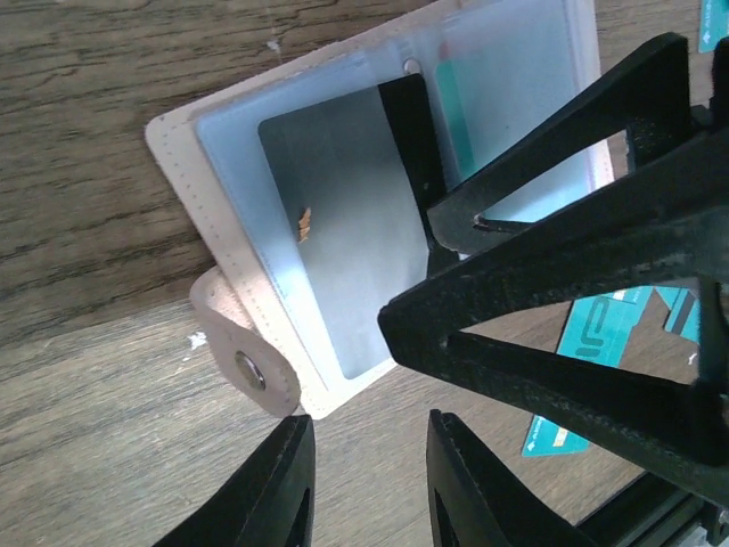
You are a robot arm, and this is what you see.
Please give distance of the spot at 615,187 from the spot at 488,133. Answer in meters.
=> 0.089 m
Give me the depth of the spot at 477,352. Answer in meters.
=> 0.093 m
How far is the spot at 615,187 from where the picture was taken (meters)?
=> 0.066 m
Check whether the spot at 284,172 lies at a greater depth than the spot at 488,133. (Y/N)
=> N
